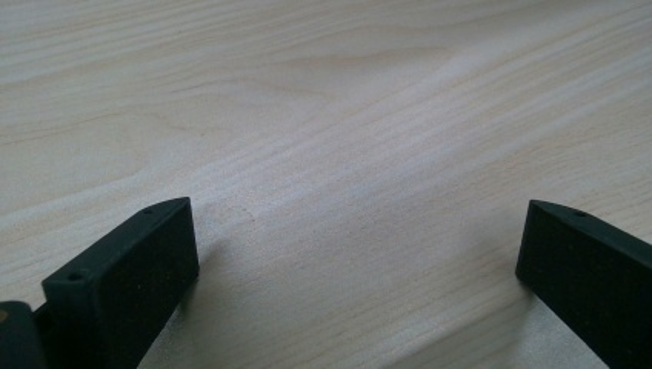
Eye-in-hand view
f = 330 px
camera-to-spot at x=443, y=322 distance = 13 centimeters.
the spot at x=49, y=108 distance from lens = 18 centimeters.
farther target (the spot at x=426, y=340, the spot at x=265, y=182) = The spot at x=265, y=182.
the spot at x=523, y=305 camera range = 13 centimeters.
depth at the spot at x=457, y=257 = 14 centimeters.
